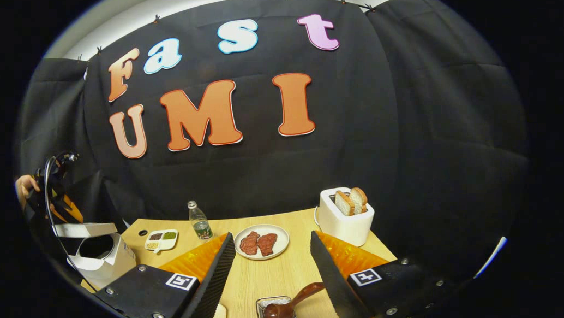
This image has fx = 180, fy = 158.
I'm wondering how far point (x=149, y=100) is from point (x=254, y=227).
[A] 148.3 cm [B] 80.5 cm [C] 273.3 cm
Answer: [B]
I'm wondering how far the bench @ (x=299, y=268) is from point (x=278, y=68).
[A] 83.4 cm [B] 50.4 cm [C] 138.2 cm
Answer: [A]
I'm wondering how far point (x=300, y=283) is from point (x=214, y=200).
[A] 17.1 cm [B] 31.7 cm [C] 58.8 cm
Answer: [C]
